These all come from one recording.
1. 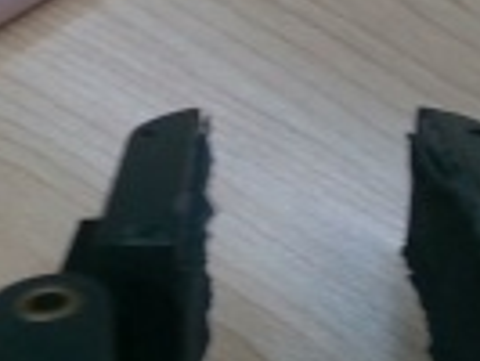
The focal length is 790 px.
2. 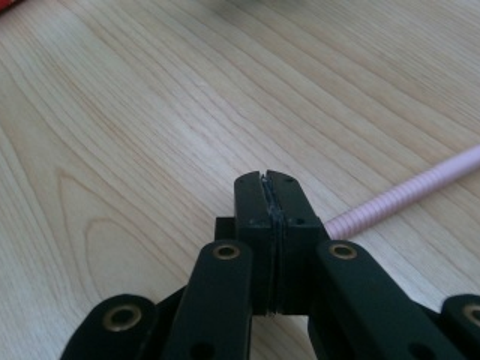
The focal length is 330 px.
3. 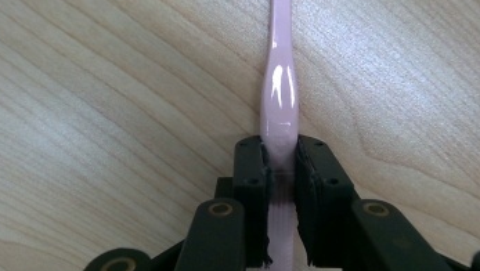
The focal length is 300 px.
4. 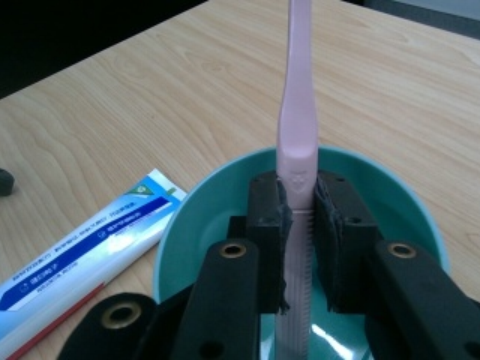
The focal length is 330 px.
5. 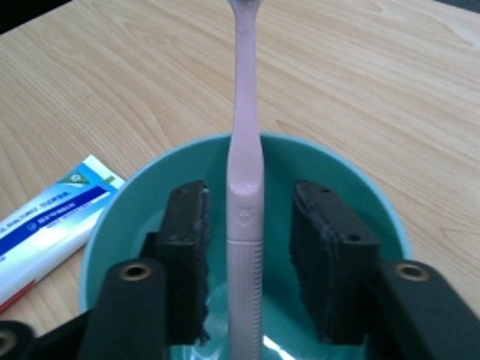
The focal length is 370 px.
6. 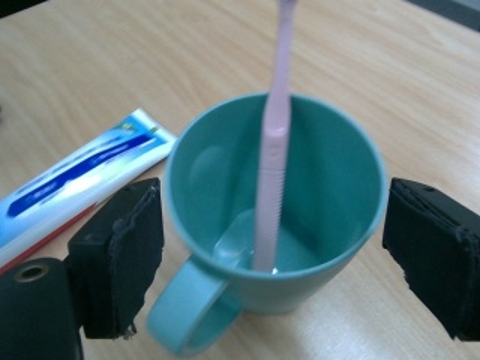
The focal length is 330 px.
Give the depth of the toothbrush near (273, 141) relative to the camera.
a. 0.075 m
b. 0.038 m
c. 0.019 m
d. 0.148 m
d
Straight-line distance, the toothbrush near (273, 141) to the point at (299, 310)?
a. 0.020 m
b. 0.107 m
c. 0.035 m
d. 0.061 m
b
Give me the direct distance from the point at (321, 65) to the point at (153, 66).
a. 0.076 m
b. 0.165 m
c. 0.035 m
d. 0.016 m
b
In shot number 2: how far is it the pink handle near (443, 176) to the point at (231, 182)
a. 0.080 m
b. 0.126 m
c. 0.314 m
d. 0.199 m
a
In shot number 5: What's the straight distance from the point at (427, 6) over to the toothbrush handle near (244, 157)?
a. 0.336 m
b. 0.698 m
a
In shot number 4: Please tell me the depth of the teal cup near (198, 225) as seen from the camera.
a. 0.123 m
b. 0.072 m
a
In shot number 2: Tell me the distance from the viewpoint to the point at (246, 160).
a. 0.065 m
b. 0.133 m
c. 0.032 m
b
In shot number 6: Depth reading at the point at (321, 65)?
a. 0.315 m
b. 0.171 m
a
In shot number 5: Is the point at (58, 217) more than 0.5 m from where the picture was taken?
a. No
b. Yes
a
